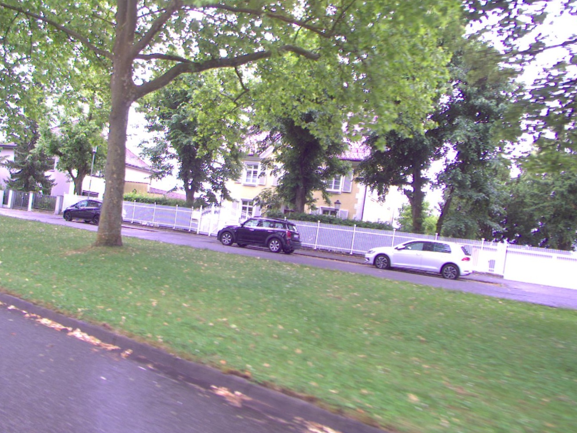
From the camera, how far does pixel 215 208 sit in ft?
91.5

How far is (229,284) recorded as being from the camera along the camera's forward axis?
28.0ft

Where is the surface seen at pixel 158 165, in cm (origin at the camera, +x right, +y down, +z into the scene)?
(-984, -369, 3196)

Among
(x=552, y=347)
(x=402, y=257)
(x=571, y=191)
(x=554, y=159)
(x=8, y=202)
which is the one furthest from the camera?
(x=8, y=202)

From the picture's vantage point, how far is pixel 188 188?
30572 mm

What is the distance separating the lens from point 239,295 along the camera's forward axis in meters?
7.85

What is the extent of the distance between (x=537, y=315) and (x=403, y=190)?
1661 cm

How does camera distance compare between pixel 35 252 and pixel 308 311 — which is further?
pixel 35 252

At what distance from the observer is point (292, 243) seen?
2036 cm

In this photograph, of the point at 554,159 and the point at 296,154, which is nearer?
the point at 554,159

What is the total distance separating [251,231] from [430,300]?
41.4 feet

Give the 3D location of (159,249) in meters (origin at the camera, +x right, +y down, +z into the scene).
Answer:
(-3.95, 0.96, 12.83)

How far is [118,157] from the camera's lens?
1120 centimetres

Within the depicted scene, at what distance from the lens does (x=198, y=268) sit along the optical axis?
33.1ft

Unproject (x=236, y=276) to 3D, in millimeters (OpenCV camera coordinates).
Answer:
(-1208, 1337, 9915)

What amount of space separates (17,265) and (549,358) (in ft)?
30.3

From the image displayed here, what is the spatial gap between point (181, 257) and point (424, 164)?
17770 millimetres

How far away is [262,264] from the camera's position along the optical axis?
12545 millimetres

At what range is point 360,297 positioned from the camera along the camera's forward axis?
28.4ft

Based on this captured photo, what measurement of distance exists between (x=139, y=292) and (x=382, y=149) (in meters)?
5.73

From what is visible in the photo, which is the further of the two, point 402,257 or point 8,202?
point 8,202

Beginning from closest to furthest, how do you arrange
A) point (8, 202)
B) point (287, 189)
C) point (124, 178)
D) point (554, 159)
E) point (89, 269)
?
1. point (89, 269)
2. point (554, 159)
3. point (124, 178)
4. point (287, 189)
5. point (8, 202)

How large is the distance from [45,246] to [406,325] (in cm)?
933
